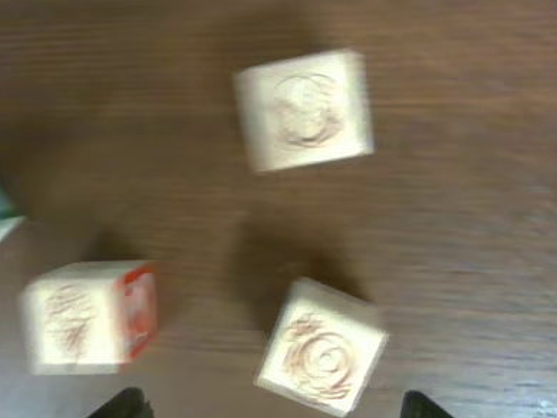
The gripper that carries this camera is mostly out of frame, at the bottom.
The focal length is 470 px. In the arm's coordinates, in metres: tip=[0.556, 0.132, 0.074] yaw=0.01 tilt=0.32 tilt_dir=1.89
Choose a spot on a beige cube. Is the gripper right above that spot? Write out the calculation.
Beige cube: pixel (329, 338)
Spot straight below the gripper: (286, 336)
Gap right in the image ≈ 0.013 m
Gap up in the image ≈ 0.000 m
Image right, in the arm's axes = (cos(yaw), sin(yaw)) = (cos(0.01), sin(0.01)) = (1.000, 0.010)
Image up, in the arm's axes = (-sin(yaw), cos(yaw)) = (-0.010, 1.000)
Move = gap right × image right + gap up × image up = 0.013 × (1.000, 0.010) + 0.000 × (-0.010, 1.000) = (0.013, 0.000) m
New position = tip + move = (0.556, 0.132) + (0.013, 0.000) = (0.569, 0.132) m
Distance to move = √(0.013² + 0.000²) = 0.013 m
Lined up (within 0.02 m)? 0.013 < 0.02, so yes
